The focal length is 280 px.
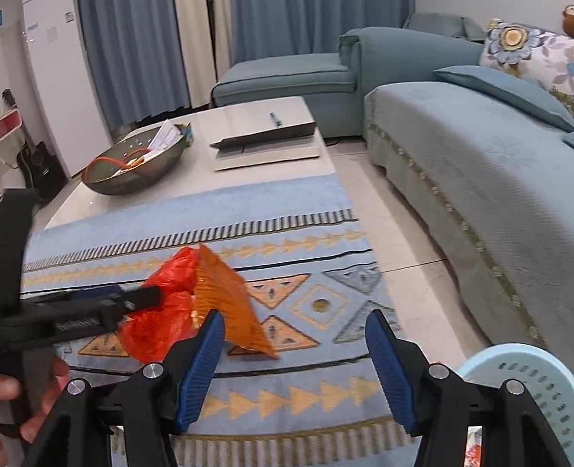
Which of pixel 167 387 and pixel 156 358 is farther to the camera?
pixel 156 358

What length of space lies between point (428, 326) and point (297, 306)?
0.53 m

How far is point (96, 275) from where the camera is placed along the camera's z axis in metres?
0.35

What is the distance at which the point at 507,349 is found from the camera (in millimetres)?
249

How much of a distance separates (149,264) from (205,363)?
307 mm

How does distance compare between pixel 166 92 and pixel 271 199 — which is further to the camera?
pixel 166 92

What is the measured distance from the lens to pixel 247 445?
0.580ft

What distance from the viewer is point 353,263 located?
1.023 ft

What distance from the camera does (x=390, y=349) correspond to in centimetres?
8.8

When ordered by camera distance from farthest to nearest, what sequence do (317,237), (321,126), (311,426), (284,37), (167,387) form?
(284,37) > (321,126) > (317,237) > (311,426) > (167,387)

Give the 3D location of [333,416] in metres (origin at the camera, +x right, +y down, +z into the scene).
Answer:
(0.036, 0.147, 0.189)

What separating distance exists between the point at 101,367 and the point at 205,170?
41.9 cm

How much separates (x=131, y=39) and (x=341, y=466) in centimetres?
268.8

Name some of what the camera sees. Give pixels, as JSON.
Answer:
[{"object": "laundry-style basket", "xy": [532, 385]}]

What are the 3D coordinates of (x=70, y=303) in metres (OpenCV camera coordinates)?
(-0.133, 0.040, 0.129)

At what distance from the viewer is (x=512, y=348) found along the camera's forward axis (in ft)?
0.81

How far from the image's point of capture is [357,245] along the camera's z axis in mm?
334

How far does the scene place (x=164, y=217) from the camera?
43.6cm
